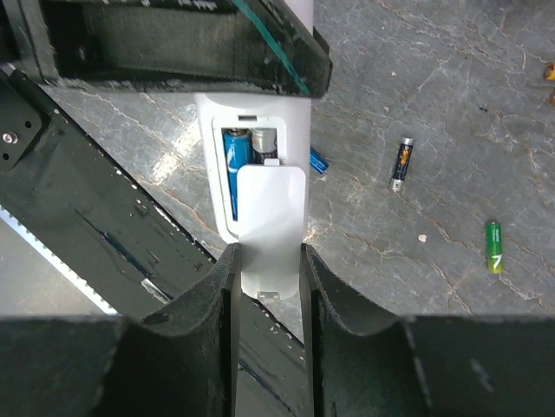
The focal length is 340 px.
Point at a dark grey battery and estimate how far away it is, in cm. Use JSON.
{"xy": [264, 141], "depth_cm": 13.1}
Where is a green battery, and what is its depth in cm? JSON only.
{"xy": [494, 228], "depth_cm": 27.1}
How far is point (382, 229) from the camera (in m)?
0.29
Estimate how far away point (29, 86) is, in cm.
29.7
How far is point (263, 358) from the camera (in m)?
0.34
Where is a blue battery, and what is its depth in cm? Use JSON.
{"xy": [238, 141], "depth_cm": 13.1}
